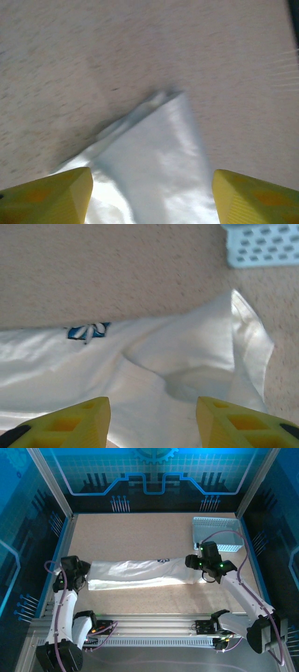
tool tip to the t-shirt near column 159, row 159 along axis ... 121 millimeters.
